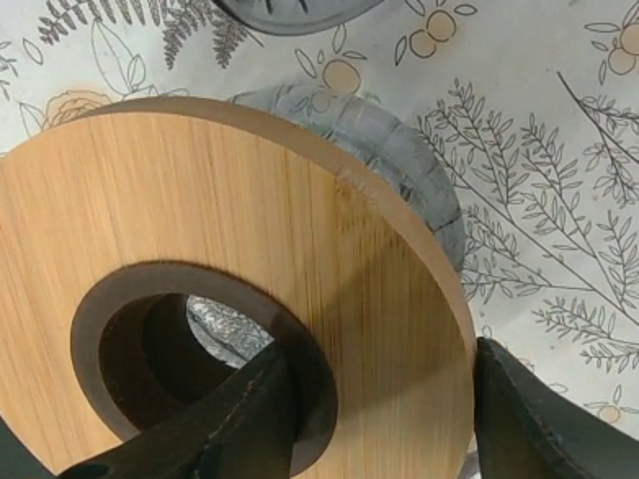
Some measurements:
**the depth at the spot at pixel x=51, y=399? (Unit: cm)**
About 15.9 cm.

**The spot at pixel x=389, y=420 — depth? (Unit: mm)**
Around 135 mm.

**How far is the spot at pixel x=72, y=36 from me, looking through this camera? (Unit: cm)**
Around 23.4 cm.

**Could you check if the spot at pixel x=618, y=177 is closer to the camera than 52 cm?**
Yes.

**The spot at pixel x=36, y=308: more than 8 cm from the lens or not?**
Yes.

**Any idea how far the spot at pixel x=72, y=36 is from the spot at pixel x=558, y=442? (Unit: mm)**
It comes to 215 mm.

